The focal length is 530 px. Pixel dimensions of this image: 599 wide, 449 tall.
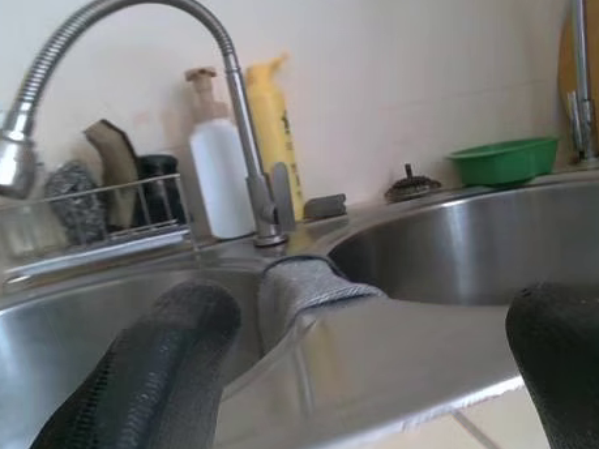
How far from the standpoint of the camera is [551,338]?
82 millimetres

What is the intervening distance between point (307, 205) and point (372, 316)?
35.8 cm

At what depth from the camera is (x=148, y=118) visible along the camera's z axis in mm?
627

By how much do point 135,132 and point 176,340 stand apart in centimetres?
58.8

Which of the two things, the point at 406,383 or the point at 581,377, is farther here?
the point at 406,383

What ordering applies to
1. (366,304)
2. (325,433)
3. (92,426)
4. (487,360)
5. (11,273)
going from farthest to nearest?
(11,273) > (366,304) > (487,360) > (325,433) > (92,426)

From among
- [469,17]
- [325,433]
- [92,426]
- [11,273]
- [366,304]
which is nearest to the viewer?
[92,426]

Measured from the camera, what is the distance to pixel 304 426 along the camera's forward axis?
0.19m

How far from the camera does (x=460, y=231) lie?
60.6 centimetres

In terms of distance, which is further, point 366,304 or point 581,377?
point 366,304

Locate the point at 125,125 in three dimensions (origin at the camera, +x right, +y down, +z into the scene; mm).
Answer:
(-196, -112, 623)

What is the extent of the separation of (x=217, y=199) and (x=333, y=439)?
1.459 ft

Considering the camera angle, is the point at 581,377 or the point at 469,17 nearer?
the point at 581,377

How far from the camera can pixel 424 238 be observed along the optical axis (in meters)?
0.60

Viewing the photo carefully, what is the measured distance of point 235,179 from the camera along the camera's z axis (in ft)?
1.94

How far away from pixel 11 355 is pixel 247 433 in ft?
1.33

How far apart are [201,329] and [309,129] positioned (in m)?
0.60

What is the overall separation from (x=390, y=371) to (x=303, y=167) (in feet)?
1.54

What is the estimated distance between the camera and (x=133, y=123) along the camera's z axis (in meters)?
0.62

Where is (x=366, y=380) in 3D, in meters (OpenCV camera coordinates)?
(0.028, 0.065, 0.216)

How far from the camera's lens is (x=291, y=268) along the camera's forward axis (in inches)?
17.49

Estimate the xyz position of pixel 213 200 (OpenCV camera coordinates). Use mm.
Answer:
(-94, -27, 595)

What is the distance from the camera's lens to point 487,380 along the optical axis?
0.19 metres
